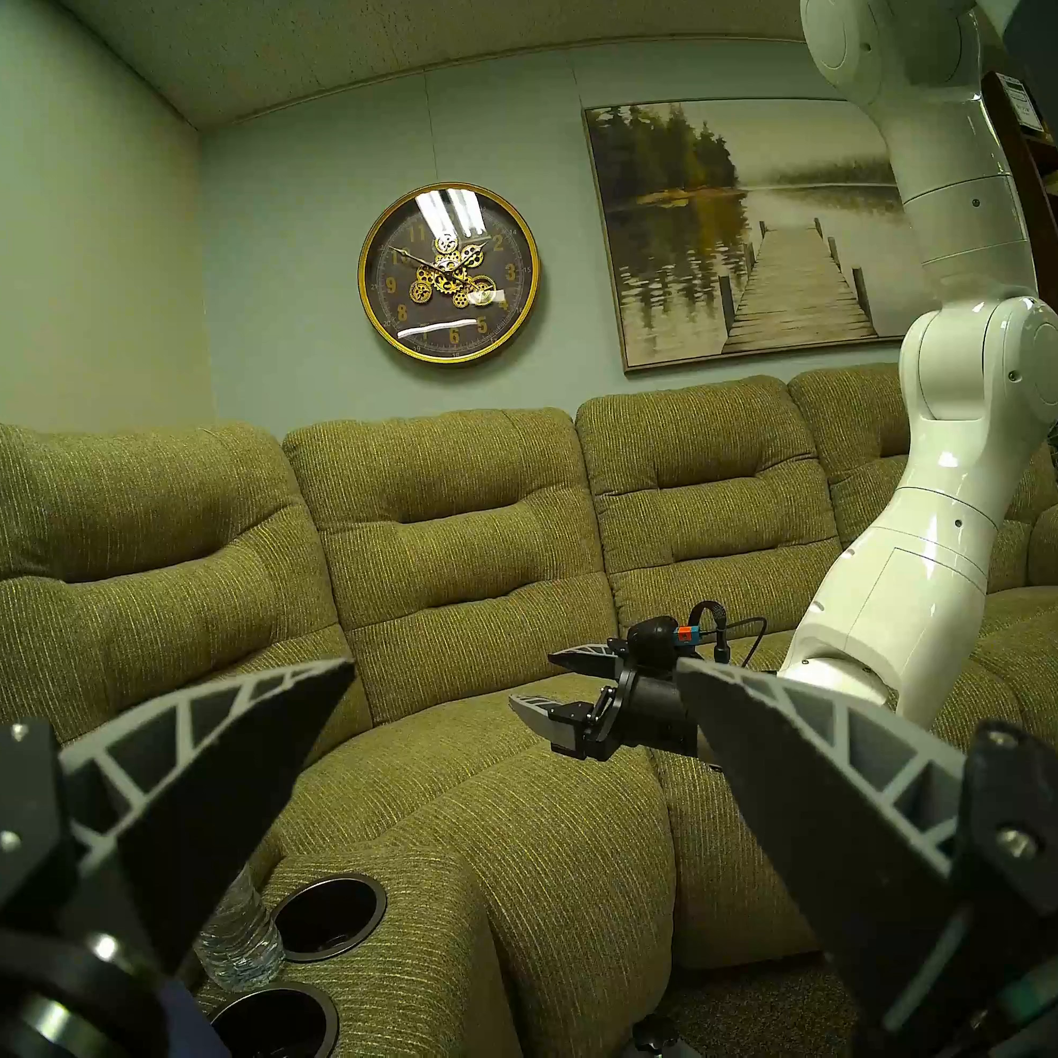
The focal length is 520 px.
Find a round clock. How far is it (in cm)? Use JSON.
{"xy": [449, 270], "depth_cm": 164.6}
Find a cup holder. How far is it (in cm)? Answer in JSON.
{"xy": [335, 912], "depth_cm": 42.0}
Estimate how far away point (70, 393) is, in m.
1.15
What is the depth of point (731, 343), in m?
1.61
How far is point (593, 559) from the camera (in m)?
1.28
